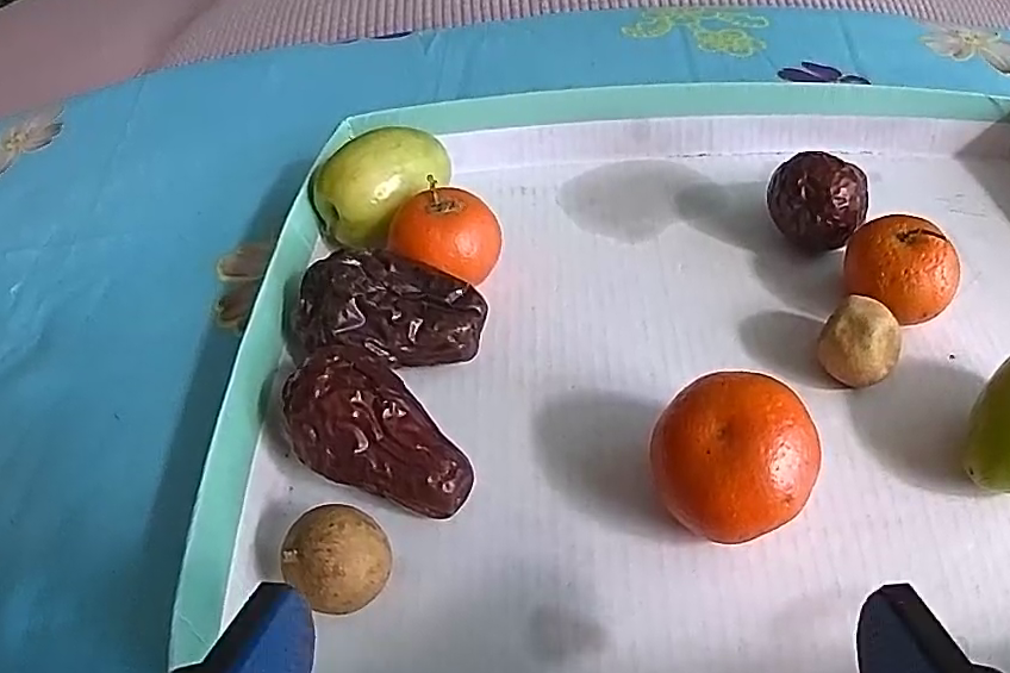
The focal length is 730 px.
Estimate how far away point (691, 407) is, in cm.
16.0
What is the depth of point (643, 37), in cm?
35.5
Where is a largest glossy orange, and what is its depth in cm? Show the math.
Position in the image: (736, 455)
Opposite edges: (656, 490), (812, 419)
Span in the image = √((812 - 656)² + (490 - 419)²) = 171 px
Real span ≈ 3.8 cm
Depth = focal length × real span / span in the image = 730 × 3.8 / 171 = 16.2 cm
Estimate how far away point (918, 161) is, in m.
0.27
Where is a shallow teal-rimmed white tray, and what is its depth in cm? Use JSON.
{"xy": [228, 455], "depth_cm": 16.8}
